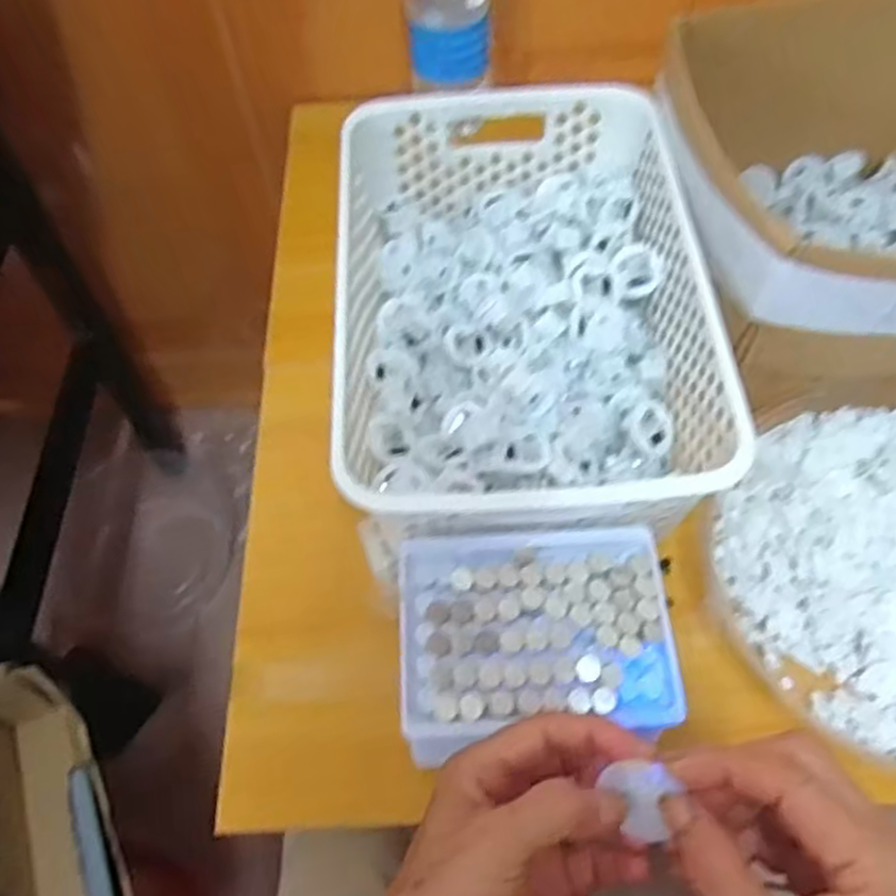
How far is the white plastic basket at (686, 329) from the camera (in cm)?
48.2
